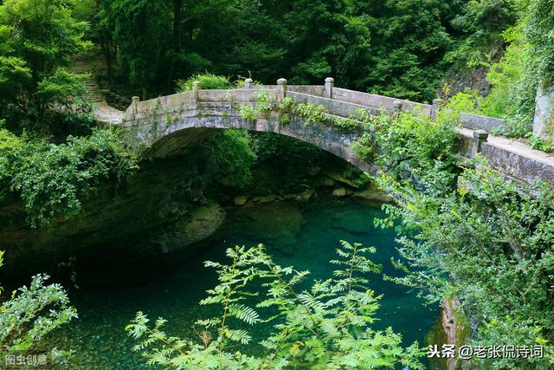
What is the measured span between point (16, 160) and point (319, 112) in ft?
24.1

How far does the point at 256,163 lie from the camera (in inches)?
688

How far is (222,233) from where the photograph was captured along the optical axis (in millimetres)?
14617

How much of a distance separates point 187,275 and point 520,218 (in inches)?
385

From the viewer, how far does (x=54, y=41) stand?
11477mm

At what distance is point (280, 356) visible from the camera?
358 centimetres

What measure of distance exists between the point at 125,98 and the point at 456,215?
15.9m

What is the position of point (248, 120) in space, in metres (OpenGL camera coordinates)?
(-0.75, 1.70, -10.12)

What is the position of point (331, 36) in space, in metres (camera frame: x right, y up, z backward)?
(2.54, 6.94, -17.86)

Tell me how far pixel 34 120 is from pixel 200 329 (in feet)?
27.0

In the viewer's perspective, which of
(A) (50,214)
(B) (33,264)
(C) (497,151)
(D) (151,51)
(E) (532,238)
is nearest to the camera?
(E) (532,238)

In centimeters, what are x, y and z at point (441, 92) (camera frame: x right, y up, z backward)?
(755, 426, -1752)

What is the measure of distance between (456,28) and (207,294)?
17193 millimetres

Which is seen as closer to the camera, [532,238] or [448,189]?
[532,238]

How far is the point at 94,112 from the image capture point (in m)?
14.0

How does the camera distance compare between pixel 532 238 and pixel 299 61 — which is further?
pixel 299 61

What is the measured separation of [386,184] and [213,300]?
3079 mm

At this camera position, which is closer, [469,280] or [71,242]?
[469,280]

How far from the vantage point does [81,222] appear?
35.7ft

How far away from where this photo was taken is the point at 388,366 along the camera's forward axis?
11.8ft

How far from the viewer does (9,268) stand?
1030cm

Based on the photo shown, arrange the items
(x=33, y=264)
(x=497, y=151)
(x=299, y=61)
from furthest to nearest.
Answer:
(x=299, y=61) > (x=33, y=264) > (x=497, y=151)

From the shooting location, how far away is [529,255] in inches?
170
